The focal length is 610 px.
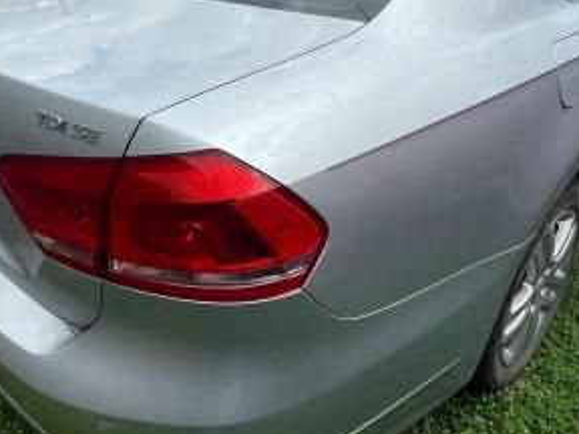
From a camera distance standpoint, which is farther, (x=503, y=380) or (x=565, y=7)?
(x=503, y=380)

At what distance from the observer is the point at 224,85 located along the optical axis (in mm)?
1111

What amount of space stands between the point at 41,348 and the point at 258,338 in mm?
474

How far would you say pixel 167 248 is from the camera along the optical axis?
1072 millimetres

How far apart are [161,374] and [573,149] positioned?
1.21m

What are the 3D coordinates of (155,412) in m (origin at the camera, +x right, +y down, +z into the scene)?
(-0.25, 0.36, 1.18)

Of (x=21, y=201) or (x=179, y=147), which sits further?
(x=21, y=201)

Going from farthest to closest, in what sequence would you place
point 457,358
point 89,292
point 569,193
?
point 569,193
point 457,358
point 89,292

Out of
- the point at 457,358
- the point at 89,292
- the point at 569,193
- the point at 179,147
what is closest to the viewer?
the point at 179,147

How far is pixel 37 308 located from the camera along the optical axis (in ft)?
4.37

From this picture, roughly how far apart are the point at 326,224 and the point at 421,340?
1.50 ft

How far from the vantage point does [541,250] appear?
1951 millimetres

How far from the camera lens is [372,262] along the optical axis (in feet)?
3.92

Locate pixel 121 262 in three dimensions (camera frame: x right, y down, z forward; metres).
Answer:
(-0.30, 0.08, 1.12)

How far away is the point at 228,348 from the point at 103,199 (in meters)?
0.34

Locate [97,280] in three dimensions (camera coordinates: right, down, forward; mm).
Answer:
(-355, 112, 1163)

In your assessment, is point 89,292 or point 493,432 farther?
point 493,432

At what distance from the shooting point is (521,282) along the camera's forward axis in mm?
1823

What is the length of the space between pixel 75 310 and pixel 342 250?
55 cm

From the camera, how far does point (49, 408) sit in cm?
131

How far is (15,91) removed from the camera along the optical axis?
3.89 ft

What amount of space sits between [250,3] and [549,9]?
80 centimetres

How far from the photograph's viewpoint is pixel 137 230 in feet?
3.52
